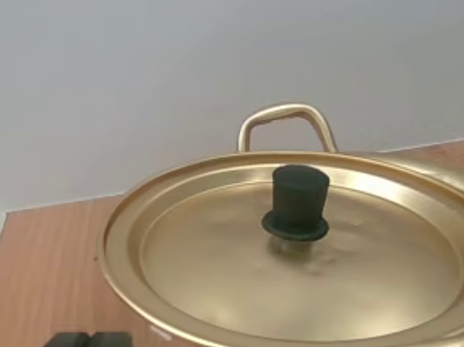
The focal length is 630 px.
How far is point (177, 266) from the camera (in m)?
0.270
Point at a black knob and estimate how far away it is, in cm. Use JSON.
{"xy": [296, 206], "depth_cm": 25.8}
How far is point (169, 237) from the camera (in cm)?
29.3
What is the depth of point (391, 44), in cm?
44.1
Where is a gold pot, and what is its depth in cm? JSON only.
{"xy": [343, 317], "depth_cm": 22.6}
